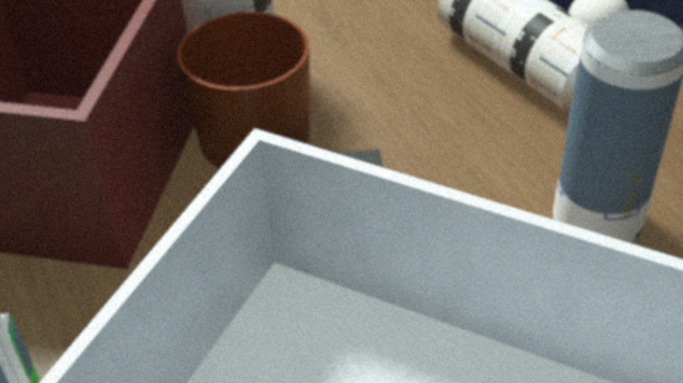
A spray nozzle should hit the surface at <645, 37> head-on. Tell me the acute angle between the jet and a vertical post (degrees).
0°
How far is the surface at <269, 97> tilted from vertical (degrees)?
2°
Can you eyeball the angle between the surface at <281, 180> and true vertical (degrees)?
0°
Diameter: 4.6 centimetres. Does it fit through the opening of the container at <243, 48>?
yes
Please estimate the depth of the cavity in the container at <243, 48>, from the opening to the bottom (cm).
6.4 centimetres
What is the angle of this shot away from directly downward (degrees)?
47°
